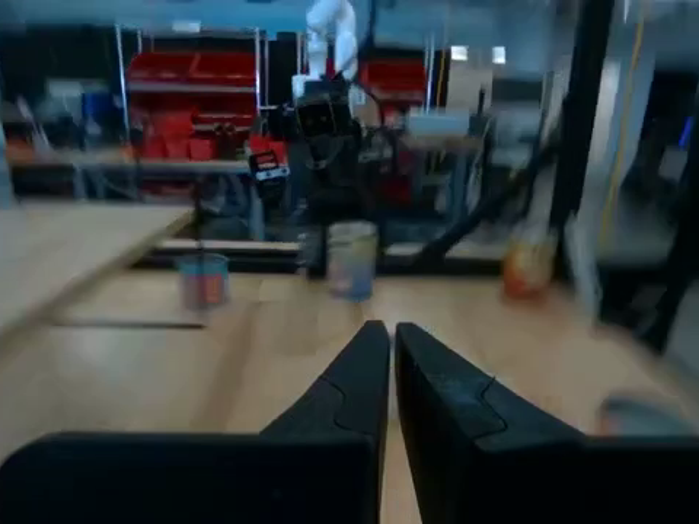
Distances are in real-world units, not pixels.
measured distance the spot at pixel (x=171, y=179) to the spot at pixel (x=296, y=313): 317.5 cm.
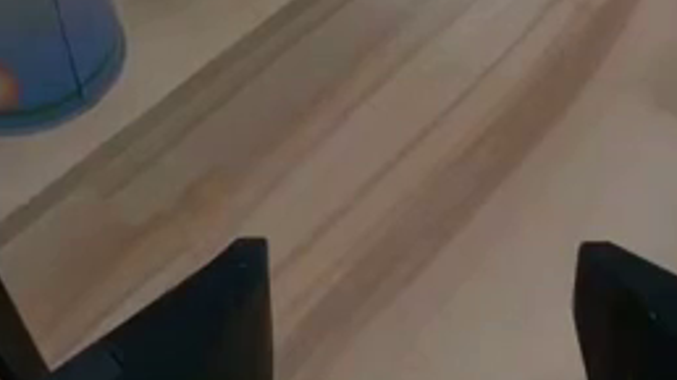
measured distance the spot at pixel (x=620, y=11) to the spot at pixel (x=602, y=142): 10.8 cm.
